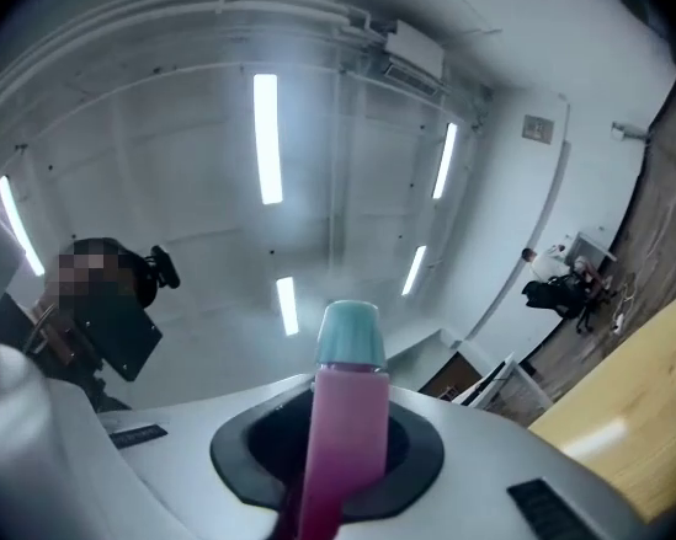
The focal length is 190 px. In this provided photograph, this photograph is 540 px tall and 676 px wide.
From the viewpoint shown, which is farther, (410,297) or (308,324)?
(410,297)

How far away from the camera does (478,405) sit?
2.628 ft

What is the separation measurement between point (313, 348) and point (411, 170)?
5757 millimetres

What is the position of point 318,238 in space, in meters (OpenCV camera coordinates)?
(-0.415, -0.681, 3.923)

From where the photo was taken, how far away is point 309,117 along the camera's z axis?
2.593 metres

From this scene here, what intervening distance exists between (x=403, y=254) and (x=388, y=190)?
77.85 inches

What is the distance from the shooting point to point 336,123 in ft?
8.960

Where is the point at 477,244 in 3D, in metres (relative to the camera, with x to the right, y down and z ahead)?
(3.871, -0.762, 4.551)

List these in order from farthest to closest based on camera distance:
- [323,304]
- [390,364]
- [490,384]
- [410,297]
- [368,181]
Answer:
1. [390,364]
2. [410,297]
3. [323,304]
4. [368,181]
5. [490,384]

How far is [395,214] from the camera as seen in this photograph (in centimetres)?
433.9

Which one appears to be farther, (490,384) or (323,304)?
(323,304)

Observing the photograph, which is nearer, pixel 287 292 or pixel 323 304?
pixel 287 292

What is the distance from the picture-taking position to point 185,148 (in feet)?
6.771

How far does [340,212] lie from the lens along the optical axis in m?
3.716

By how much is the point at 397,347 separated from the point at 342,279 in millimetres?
2922

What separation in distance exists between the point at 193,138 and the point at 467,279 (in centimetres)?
706.5

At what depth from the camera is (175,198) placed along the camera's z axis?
2365mm

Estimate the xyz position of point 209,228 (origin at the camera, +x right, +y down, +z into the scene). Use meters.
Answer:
(-2.251, -0.768, 2.889)

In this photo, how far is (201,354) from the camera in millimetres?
3998

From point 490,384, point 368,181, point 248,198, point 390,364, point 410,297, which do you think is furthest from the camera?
point 390,364

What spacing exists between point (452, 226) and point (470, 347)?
12.884 ft

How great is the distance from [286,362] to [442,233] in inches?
235.02

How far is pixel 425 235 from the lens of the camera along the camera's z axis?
506.6 cm
